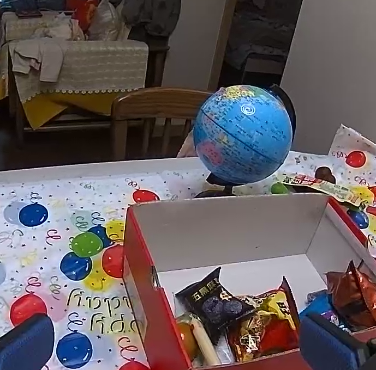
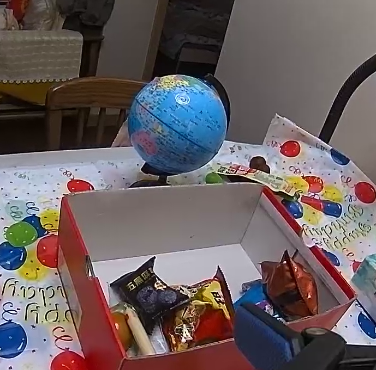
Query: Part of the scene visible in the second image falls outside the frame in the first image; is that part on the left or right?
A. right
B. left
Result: A. right
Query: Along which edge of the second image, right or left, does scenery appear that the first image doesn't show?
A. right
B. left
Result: A. right
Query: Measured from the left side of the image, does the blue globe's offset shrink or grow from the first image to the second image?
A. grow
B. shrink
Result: B. shrink
